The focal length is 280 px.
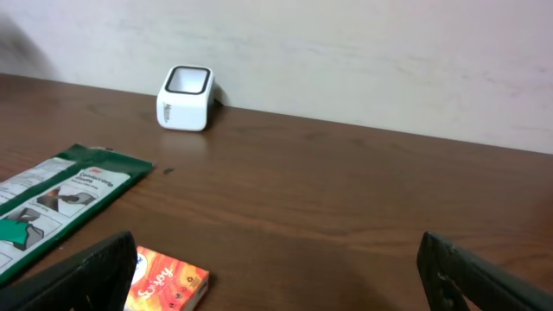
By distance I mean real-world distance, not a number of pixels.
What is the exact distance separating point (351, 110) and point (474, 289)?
54.6 centimetres

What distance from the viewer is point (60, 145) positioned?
42.7 cm

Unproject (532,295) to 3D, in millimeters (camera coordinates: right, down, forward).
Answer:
(56, 30, 60)

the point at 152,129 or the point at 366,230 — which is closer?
the point at 366,230

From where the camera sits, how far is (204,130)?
0.517 metres

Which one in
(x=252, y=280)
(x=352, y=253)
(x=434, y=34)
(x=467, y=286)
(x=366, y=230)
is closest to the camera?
(x=467, y=286)

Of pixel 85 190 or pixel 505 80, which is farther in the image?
pixel 505 80

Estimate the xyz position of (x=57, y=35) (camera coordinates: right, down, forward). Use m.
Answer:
(-0.474, -0.260, 0.608)

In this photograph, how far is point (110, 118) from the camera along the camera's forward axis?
0.518 metres

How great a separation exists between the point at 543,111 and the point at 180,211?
2.209ft

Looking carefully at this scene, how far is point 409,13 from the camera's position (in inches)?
19.12

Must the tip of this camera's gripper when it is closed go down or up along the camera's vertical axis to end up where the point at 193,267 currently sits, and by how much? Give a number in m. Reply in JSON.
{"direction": "down", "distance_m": 0.061}

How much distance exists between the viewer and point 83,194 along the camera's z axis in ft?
1.035

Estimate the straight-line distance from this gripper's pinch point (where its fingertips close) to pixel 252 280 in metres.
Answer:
0.191

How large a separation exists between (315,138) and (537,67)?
0.412m

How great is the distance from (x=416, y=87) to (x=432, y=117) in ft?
0.240

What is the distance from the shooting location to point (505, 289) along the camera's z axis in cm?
6.2

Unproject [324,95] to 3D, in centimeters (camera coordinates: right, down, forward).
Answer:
(10.5, -12.2, 58.1)

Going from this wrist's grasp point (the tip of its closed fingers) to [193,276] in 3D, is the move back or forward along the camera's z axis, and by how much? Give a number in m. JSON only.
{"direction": "forward", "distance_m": 0.135}

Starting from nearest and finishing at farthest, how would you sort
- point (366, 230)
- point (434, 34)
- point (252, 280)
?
point (252, 280) → point (366, 230) → point (434, 34)

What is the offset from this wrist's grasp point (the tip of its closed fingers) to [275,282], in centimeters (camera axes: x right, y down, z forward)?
(0.1, 8.8, 17.1)

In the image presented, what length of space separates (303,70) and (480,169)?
371mm

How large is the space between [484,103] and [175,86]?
58.9cm

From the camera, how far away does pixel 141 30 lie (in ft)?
1.884

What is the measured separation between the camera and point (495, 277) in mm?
66

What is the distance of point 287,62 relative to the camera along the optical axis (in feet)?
1.837

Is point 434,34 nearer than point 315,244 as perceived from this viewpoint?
No
